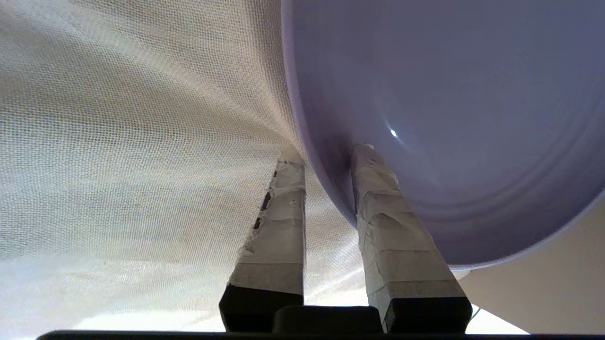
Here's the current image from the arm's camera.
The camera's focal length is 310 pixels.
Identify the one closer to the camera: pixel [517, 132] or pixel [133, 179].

Pixel [133, 179] sits closer.

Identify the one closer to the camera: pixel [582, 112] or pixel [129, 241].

Pixel [129, 241] sits closer.

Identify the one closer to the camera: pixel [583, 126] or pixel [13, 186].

Pixel [13, 186] sits closer.

